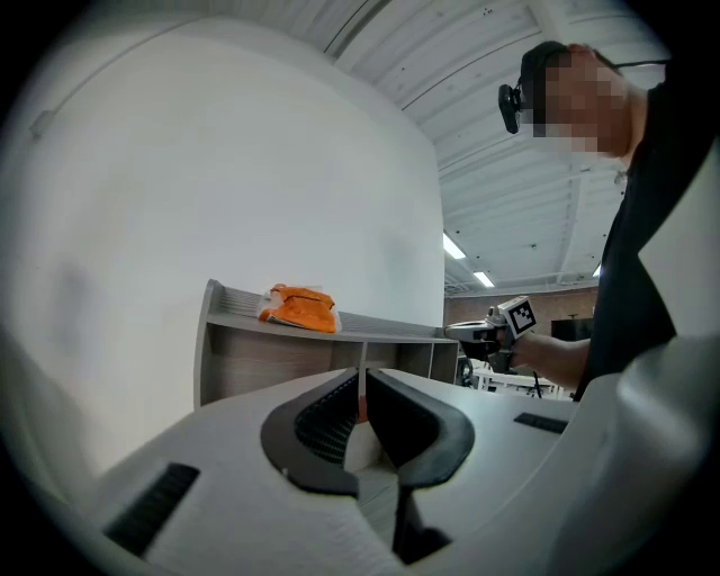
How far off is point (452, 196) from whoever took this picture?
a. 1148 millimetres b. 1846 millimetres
b. 1846 millimetres
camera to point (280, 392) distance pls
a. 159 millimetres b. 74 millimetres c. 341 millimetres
b. 74 millimetres
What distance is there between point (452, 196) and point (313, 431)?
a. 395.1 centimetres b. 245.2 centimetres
b. 245.2 centimetres
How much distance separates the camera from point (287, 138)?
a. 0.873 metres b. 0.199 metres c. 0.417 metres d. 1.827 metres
c. 0.417 metres
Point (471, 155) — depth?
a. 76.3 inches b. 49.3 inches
b. 49.3 inches
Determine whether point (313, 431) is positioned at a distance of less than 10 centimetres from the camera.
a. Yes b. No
a. Yes
